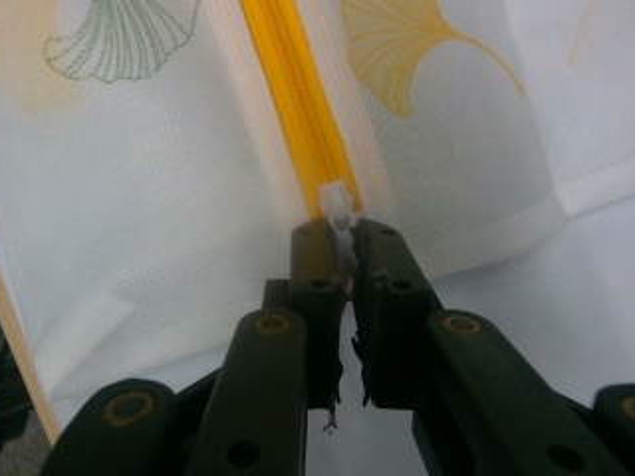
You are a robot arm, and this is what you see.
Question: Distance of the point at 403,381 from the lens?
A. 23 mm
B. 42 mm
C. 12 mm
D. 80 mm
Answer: D.

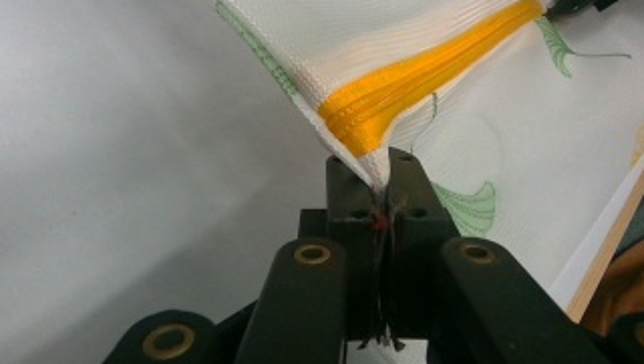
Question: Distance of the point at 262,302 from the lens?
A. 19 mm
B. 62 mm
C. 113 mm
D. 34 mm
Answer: B.

